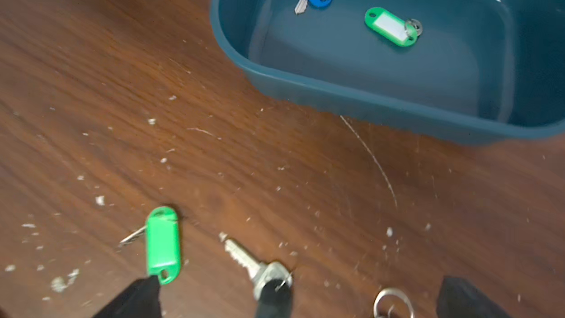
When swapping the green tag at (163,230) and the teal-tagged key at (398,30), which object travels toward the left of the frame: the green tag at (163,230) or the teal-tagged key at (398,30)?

the teal-tagged key

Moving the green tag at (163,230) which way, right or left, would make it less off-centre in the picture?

right

